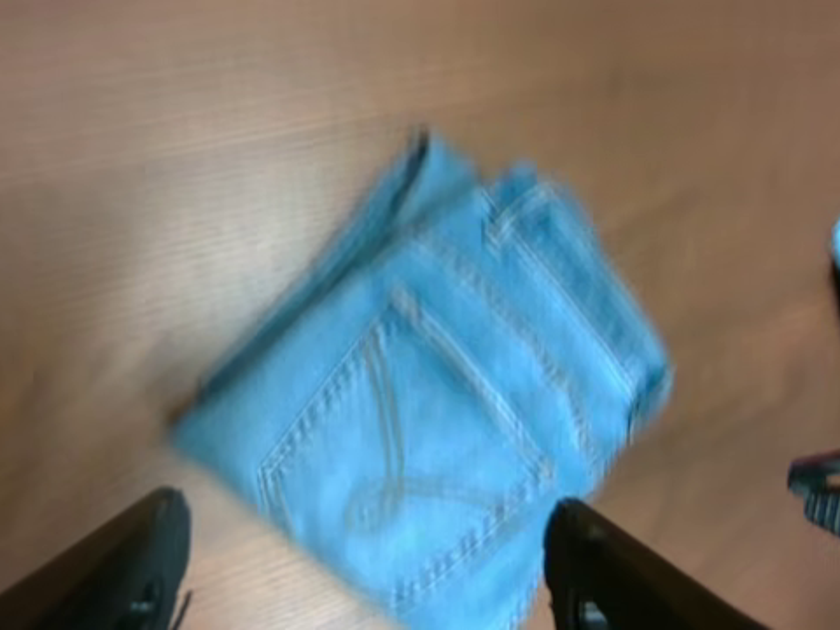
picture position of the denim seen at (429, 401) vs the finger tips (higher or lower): higher
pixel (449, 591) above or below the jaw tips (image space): below
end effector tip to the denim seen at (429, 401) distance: 20.7 cm
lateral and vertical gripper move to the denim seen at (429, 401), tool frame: 3.1 cm to the right and 10.0 cm down
